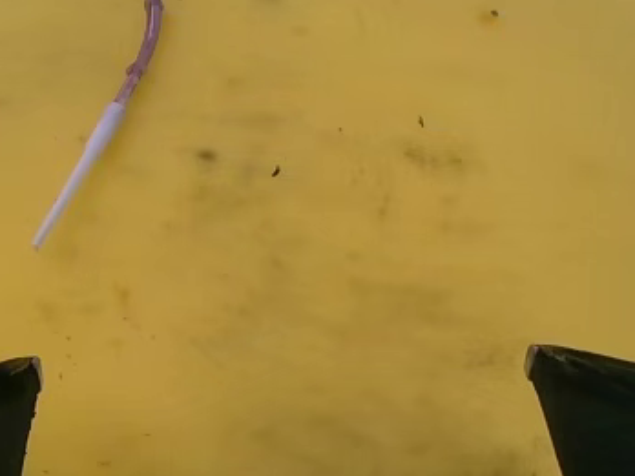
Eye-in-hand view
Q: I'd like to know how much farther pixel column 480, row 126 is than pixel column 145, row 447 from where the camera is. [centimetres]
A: 5 cm behind.
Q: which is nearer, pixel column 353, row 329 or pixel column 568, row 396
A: Pixel column 568, row 396 is closer.
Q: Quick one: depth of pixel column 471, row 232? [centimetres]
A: Its depth is about 19 cm.
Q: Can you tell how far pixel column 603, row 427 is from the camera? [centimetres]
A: 9 cm.
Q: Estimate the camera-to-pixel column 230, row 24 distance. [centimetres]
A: It's 21 cm away.
